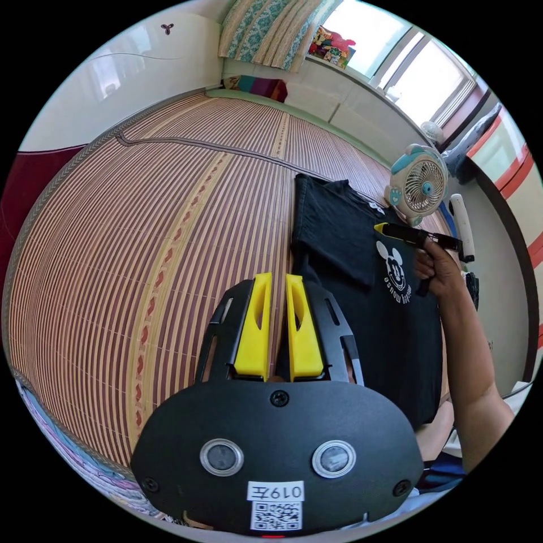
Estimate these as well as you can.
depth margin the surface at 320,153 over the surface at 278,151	11 cm
